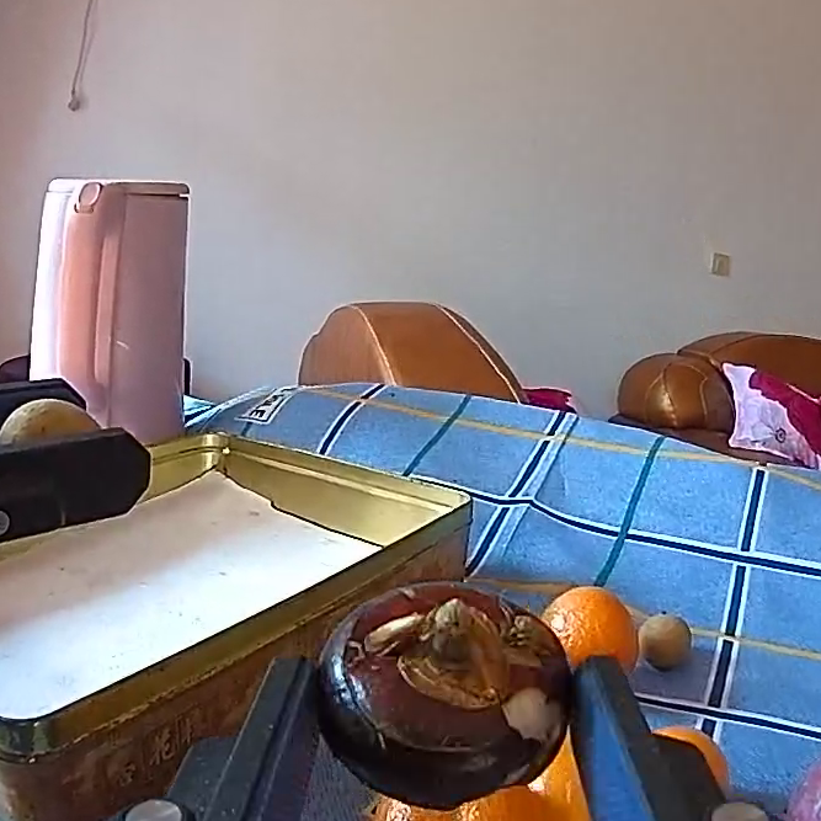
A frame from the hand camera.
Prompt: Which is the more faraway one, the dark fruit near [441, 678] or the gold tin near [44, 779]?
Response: gold tin

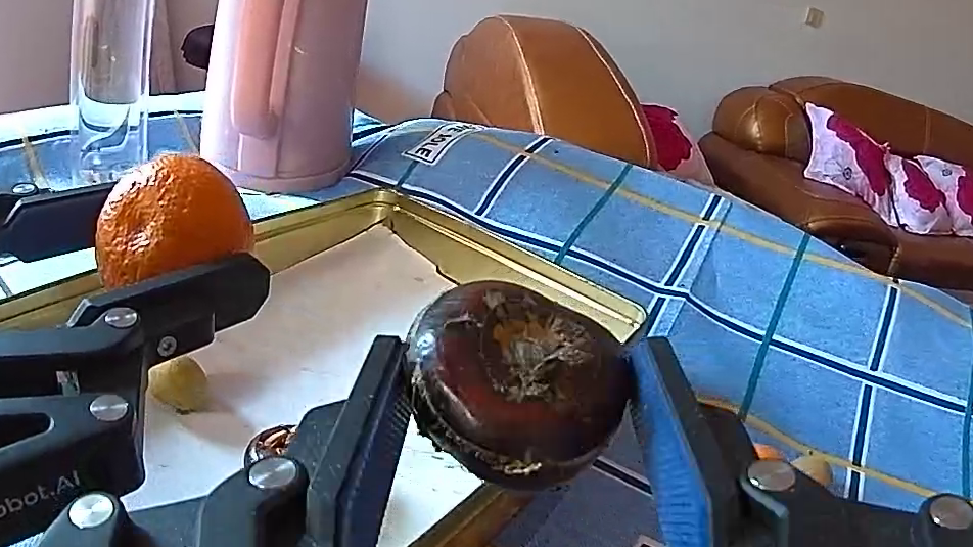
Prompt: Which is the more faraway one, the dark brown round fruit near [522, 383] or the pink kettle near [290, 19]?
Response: pink kettle

